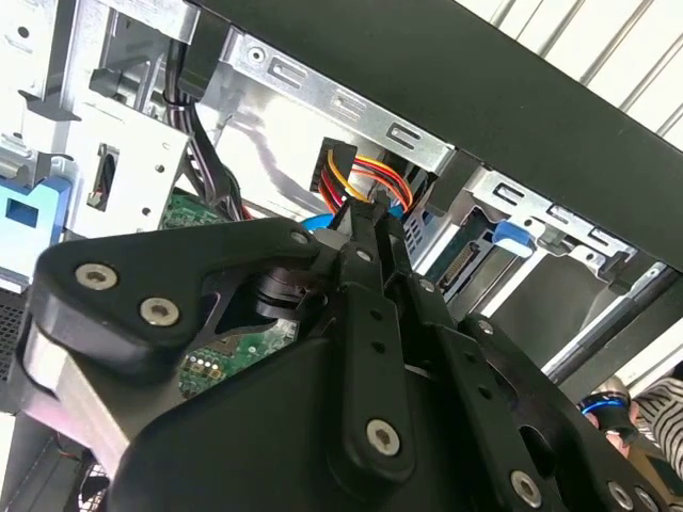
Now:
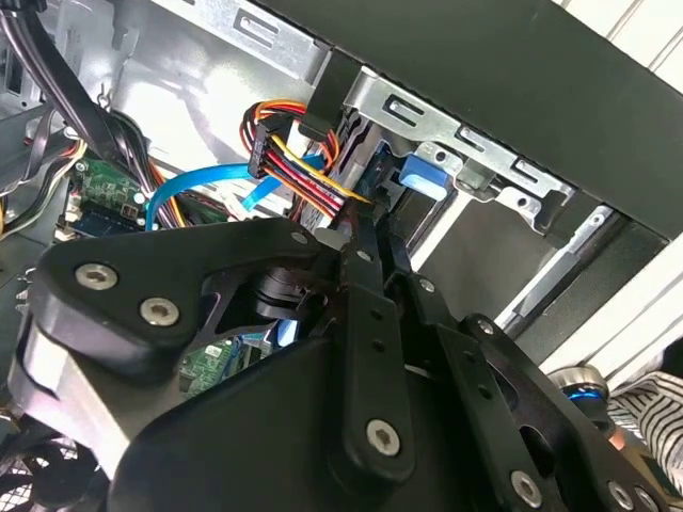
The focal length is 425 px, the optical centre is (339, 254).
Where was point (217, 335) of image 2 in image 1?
on the gripper
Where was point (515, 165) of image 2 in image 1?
[592, 233]
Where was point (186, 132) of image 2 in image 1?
[258, 170]
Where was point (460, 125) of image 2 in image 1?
[551, 204]
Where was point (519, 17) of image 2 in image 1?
[608, 131]
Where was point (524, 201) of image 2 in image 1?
[592, 255]
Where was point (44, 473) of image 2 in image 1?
hidden
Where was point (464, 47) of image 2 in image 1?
[564, 152]
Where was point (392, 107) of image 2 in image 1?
[500, 191]
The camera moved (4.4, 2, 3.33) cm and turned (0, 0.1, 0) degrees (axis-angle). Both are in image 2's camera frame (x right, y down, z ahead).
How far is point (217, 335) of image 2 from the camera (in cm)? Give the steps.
Match in image 1: it moves with the camera, so can't triangulate
Estimated depth ≈ 10.0 cm
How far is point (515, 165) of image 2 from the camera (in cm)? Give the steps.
Match in image 1: (592, 233)
Lens distortion: small
Corrected for the turn = (592, 233) rotated by (0, -0.1, 0) degrees = (591, 233)
Disparity in x = 591 − 515 = 76 px
Pixels from centre = 591 − 339 = 252 px
Depth = (focal length × move right − pixels from centre × move ahead) ÷ disparity = (425 × 4.4 − 252 × 3.33) ÷ 76 = (1870 − 839.16) ÷ 76 = 1030.84 ÷ 76 = 13.6 cm
